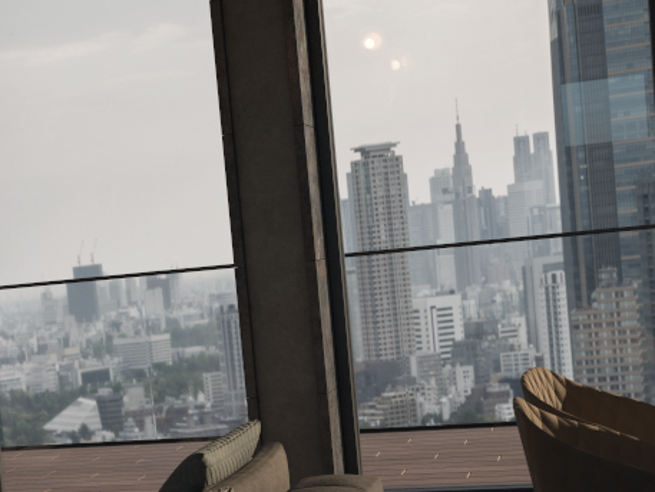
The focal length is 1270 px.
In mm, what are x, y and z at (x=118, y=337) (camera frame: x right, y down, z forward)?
(-1038, 452, 6218)

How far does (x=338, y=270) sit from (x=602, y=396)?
2099mm

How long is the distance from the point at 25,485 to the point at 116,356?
33.9 inches

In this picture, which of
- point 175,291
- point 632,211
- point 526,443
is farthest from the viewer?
point 175,291

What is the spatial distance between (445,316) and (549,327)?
466mm

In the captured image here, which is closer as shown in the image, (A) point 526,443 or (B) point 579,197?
(A) point 526,443

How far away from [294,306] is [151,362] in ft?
2.91

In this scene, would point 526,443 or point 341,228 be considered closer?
point 526,443

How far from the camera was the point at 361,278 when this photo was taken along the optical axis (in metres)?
5.96

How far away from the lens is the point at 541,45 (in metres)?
5.78

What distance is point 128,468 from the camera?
20.4ft

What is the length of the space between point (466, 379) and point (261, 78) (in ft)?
5.43

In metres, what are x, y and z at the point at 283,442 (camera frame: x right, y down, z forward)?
(-0.20, 0.90, 5.78)

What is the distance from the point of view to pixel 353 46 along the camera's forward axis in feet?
19.5

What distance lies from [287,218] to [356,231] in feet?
1.25

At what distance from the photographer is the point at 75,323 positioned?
20.6ft

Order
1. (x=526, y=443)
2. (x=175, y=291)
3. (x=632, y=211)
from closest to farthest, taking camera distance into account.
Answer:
(x=526, y=443), (x=632, y=211), (x=175, y=291)

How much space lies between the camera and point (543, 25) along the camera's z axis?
578 centimetres

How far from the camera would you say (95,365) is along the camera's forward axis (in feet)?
20.5

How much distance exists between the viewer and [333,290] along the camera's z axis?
234 inches

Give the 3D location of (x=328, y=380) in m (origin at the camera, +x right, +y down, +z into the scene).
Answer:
(0.01, 0.61, 5.75)

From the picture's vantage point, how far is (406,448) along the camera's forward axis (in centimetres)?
593

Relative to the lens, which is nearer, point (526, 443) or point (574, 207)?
point (526, 443)
